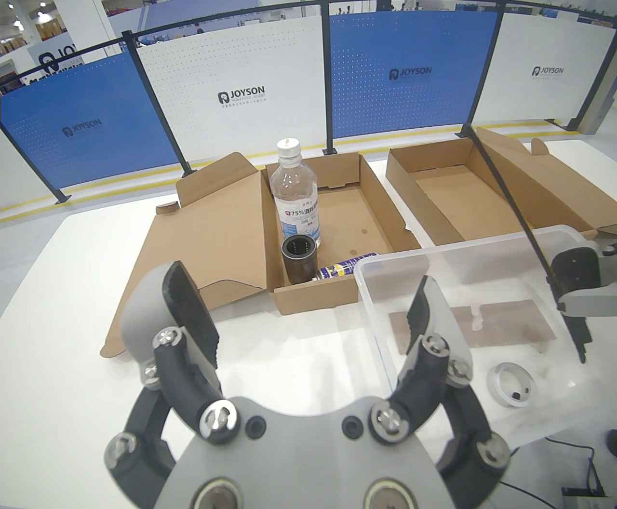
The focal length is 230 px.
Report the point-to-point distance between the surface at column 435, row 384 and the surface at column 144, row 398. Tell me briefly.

The surface at column 435, row 384 and the surface at column 144, row 398 are 99 millimetres apart.

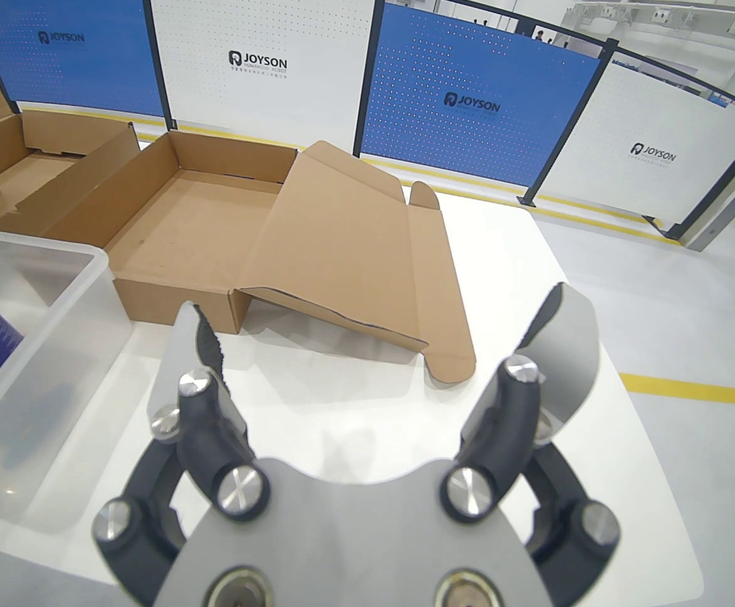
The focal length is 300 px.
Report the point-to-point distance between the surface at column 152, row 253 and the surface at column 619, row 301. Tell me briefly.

The surface at column 152, row 253 and the surface at column 619, row 301 are 2220 millimetres apart.

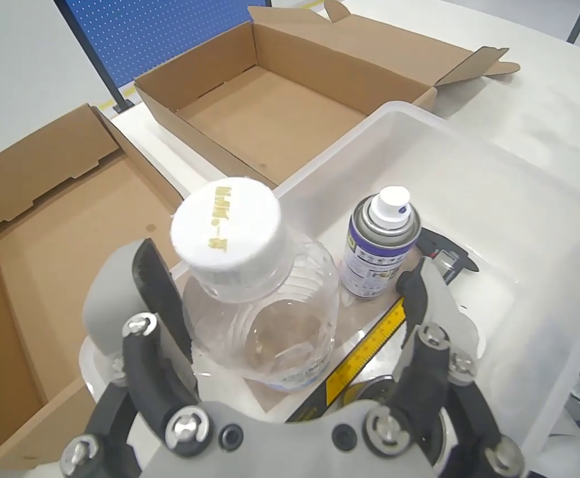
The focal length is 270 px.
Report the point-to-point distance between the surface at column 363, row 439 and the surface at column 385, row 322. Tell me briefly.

The surface at column 363, row 439 and the surface at column 385, row 322 are 181 millimetres apart.

